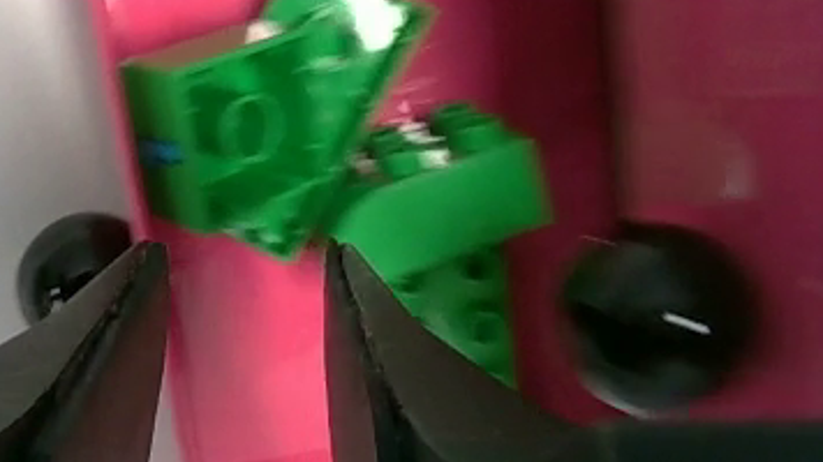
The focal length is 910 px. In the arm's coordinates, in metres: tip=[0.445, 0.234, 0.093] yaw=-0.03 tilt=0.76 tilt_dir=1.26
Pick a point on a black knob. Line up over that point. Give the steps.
Black knob: pixel (657, 317)
Going straight down, the gripper lands at: (221, 235)
Offset right in the image: about 0.053 m
Offset up in the image: about -0.002 m
Image right, in the arm's axes = (cos(yaw), sin(yaw)) = (cos(-0.03), sin(-0.03)) = (1.000, -0.030)
Image up, in the arm's axes = (-sin(yaw), cos(yaw)) = (0.030, 1.000)
Move = offset right * image right + offset up * image up = 0.053 * (1.000, -0.030) + (-0.002) * (0.030, 1.000) = (0.053, -0.004) m
Goal = tip + move = (0.445, 0.234) + (0.053, -0.004) = (0.498, 0.230) m
Distance to move = sqrt(0.053^2 + (-0.004)^2) = 0.053 m
Lined up before the move (within 0.02 m)? 0.053 >= 0.02, so no
